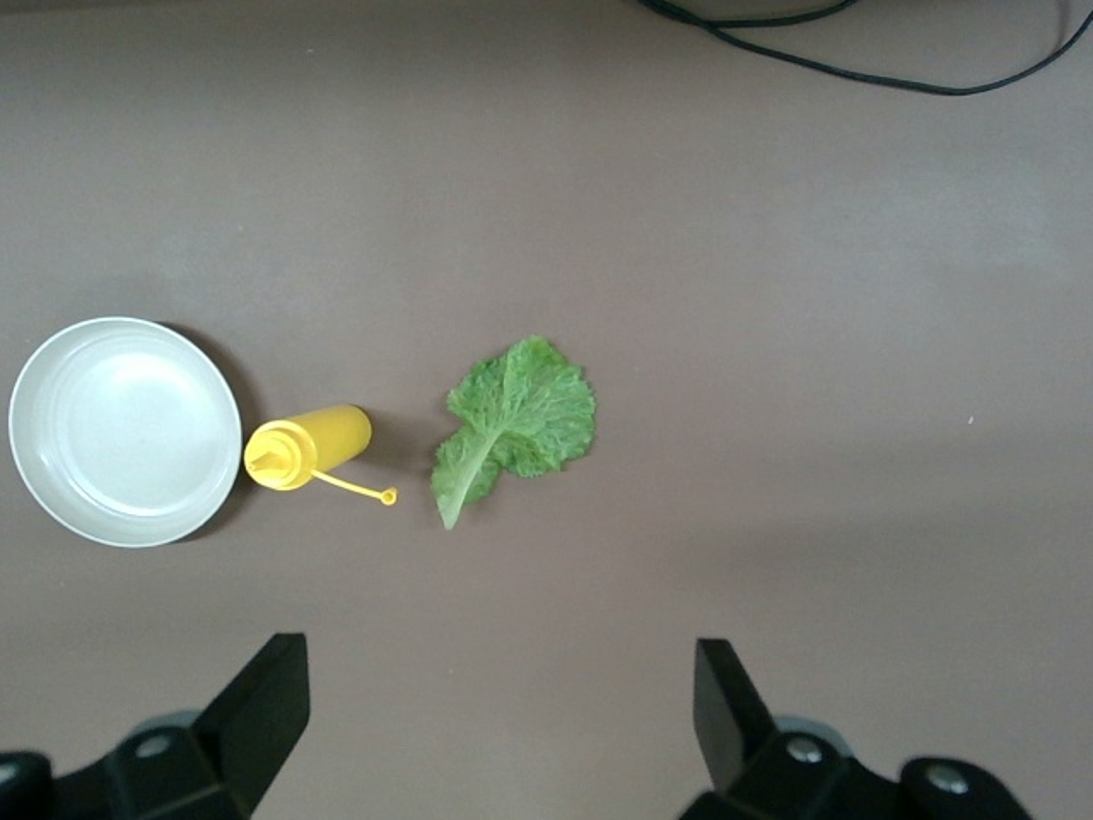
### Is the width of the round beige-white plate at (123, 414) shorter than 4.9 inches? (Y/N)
N

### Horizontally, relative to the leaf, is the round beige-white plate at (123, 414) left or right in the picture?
Left

